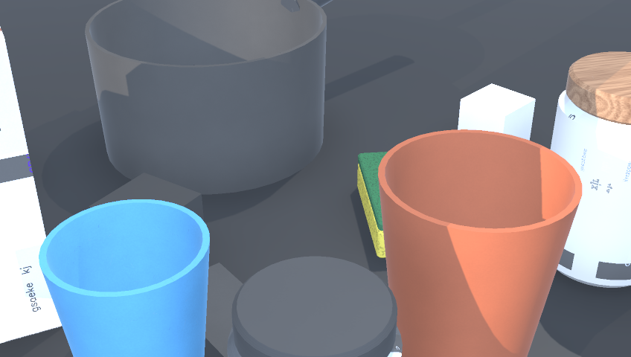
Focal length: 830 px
Find out if the pot at (210, 104) is farther than 45 inches from the camera
Write 1 for yes and 0 for no.
=> 0
Find out if the spot at pixel (43, 186) is farther than 10 inches from the camera
Write 1 for yes and 0 for no.
=> 1
Find out if the cup at (471, 266) is farther than 20 inches from the camera
Write 1 for yes and 0 for no.
=> 0
